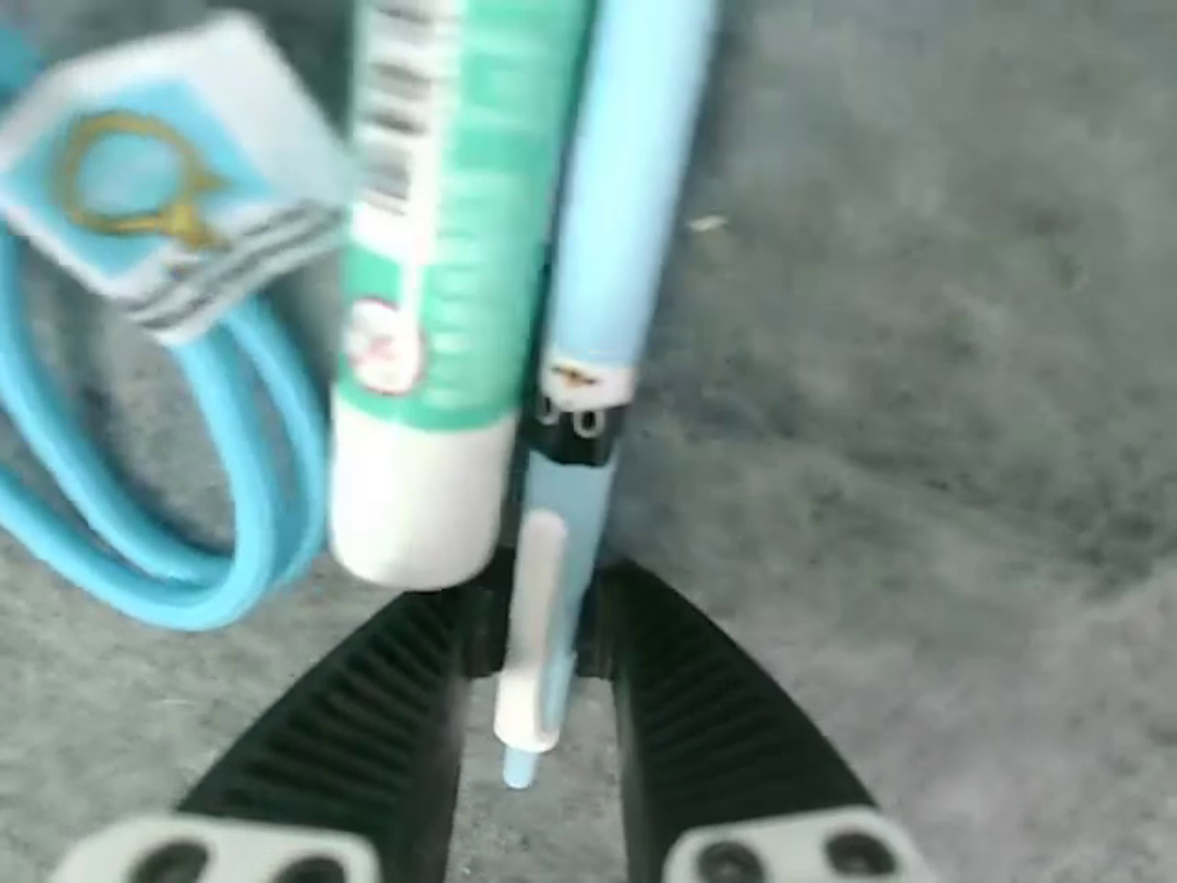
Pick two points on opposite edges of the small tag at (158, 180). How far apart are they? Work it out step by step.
Actual size ≈ 2.8 cm
Endpoints: (47, 252), (302, 88)
Size in pixels = sqrt((302 - 47)^2 + (252 - 88)^2) = 303 px
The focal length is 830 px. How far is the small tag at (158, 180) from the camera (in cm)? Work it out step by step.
Distance from the camera = focal length * actual size / size in pixels = 830 * 2.8 / 303 = 7.7 cm
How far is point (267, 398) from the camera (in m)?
0.105
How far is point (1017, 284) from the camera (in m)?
0.094
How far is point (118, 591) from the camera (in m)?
0.116
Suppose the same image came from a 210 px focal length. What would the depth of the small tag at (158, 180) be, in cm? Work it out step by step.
Distance from the camera = focal length * actual size / size in pixels = 210 * 2.8 / 303 = 1.9 cm
